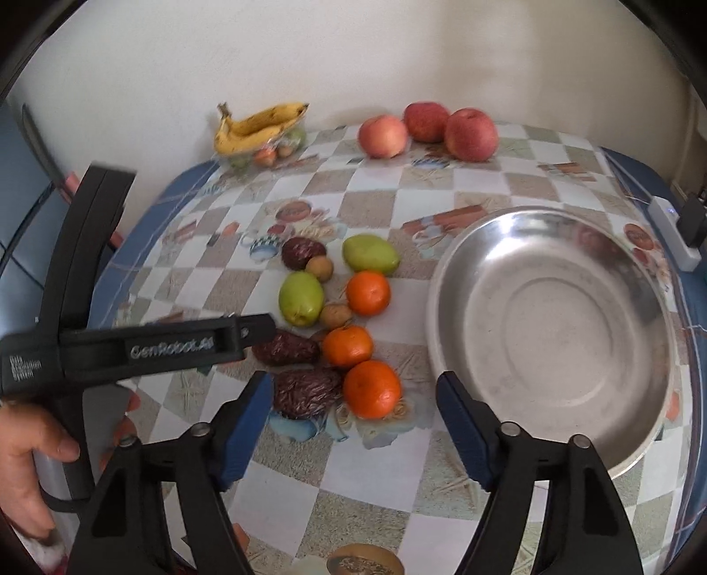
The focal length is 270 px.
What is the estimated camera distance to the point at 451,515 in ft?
0.424

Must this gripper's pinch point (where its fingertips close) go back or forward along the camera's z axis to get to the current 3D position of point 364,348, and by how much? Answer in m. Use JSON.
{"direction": "forward", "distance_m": 0.056}

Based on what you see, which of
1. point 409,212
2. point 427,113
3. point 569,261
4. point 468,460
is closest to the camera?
point 468,460

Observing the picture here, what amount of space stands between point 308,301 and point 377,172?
8.59 inches

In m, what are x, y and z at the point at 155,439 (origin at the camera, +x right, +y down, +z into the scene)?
(-0.210, 0.144, 0.206)

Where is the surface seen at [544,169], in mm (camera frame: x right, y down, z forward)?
(271, -190, 276)

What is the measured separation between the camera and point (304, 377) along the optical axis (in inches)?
7.19

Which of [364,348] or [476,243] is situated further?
[476,243]

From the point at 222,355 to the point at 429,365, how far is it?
0.143 meters

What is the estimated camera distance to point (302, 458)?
0.175 metres

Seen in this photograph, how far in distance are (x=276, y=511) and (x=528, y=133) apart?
58.9 cm

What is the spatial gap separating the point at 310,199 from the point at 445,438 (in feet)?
1.022

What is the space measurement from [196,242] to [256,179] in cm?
15.2

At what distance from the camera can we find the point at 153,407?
0.230 meters

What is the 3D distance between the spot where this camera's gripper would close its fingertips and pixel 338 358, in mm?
59

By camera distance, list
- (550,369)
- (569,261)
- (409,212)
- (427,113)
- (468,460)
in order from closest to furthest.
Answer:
(468,460) < (550,369) < (569,261) < (409,212) < (427,113)

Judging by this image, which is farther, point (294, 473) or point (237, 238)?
point (237, 238)

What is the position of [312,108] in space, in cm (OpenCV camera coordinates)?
(-8.2, -40.1, 44.8)

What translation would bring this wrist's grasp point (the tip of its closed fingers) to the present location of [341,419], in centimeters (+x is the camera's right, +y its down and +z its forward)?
(-0.9, 4.8, 5.7)

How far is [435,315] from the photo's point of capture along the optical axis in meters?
0.176

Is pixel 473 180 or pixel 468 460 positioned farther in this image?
pixel 473 180

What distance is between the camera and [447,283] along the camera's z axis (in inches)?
7.59

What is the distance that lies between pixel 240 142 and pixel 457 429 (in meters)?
0.541

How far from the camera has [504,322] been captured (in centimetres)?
19.1

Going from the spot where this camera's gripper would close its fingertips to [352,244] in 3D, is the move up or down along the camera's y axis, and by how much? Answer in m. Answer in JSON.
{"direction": "up", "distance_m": 0.087}

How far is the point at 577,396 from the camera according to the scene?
0.143m

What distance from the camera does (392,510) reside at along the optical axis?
0.141 meters
